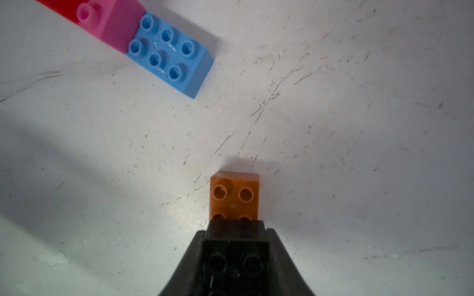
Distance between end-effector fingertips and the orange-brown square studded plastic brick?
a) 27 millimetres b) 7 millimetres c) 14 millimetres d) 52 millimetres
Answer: a
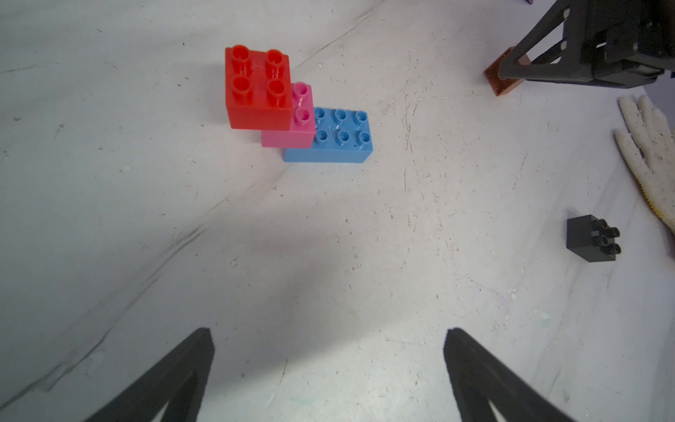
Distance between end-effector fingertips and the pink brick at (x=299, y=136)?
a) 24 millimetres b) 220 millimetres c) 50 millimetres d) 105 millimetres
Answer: d
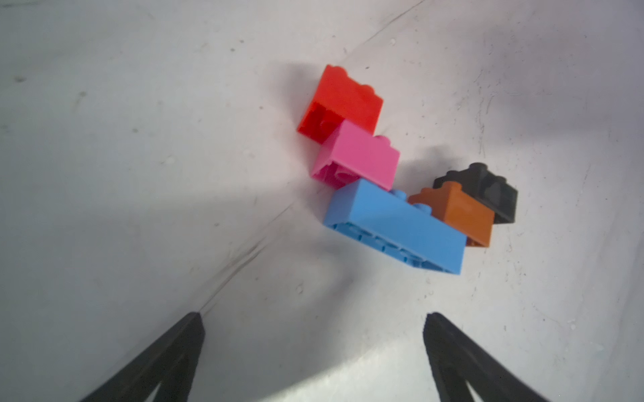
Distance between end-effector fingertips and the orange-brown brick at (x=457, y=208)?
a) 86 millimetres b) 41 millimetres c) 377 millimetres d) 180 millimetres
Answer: a
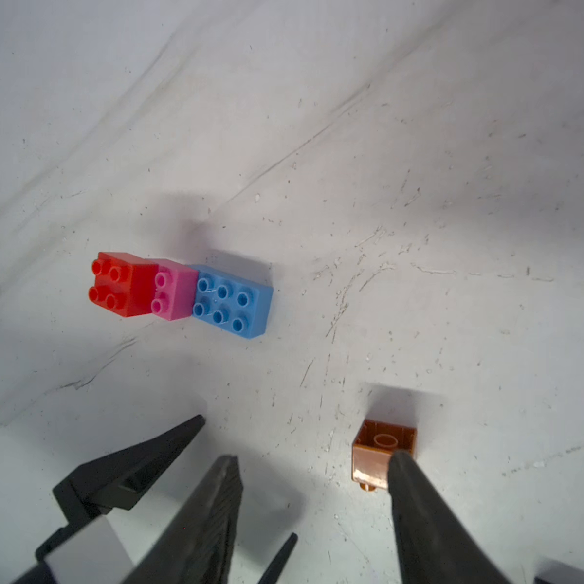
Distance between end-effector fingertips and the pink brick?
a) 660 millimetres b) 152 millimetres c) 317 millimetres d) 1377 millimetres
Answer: b
